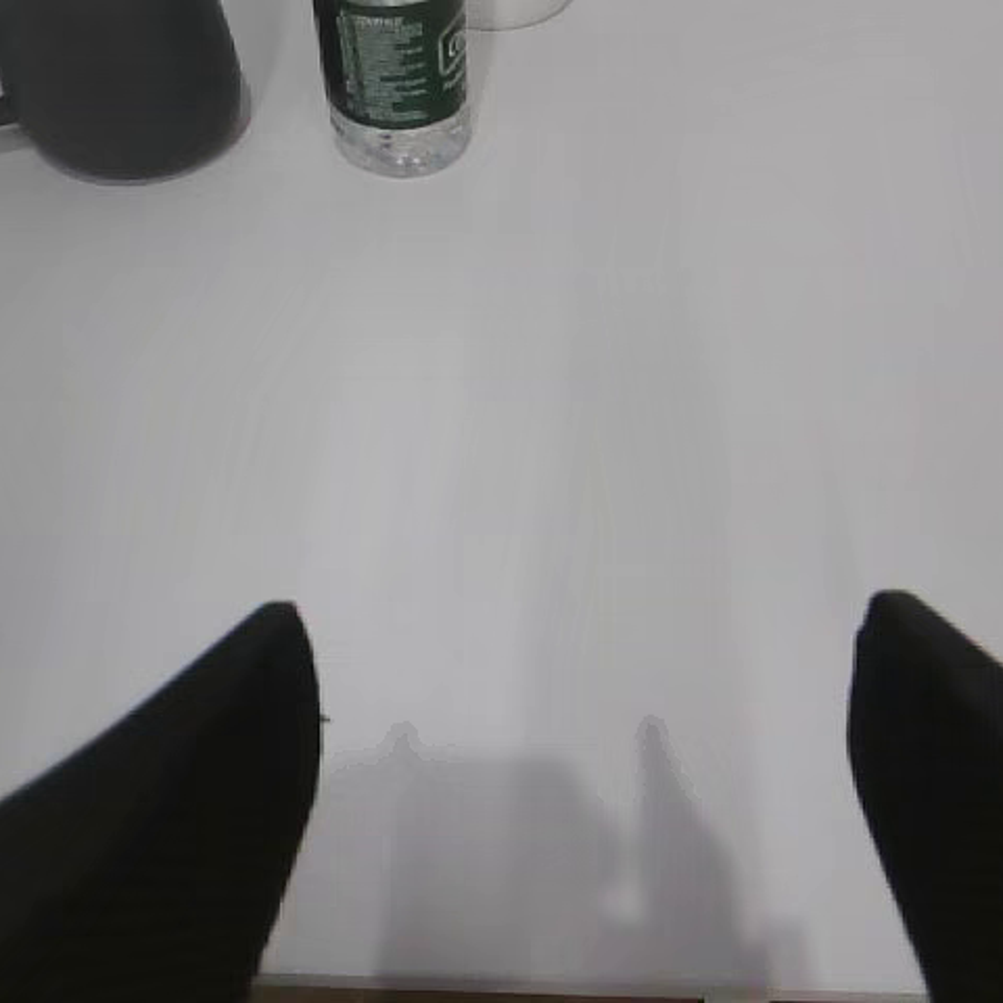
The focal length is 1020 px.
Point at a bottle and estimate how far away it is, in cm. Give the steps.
Position in the image: (395, 53)
Opposite edges: (327, 90), (467, 85)
Size in pixels = sqrt((467 - 327)**2 + (90 - 85)**2) = 140 px
Real size ~ 5.2 cm
Depth = focal length * real size / size in pixels = 1020 * 5.2 / 140 = 37.9 cm
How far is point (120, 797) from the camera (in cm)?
7.7
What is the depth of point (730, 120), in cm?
44.8
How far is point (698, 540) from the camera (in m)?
0.324
